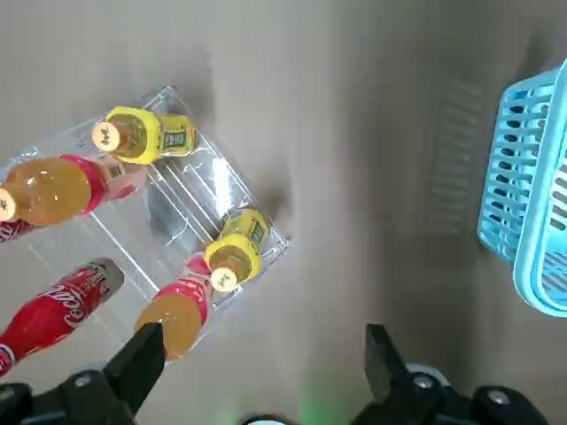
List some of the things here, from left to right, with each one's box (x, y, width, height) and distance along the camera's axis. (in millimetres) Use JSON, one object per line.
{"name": "red Coca-Cola bottle", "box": [0, 258, 124, 118], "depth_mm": 336}
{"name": "clear plastic tray", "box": [0, 86, 288, 256], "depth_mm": 590}
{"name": "red Coca-Cola bottle", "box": [0, 220, 37, 23], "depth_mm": 336}
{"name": "pink label bottle", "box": [60, 154, 87, 60], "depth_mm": 392}
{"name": "yellow label bottle", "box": [92, 107, 104, 57], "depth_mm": 366}
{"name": "yellow label bottle", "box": [205, 208, 64, 84], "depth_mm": 395}
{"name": "light blue plastic basket", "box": [478, 61, 89, 256], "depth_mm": 439}

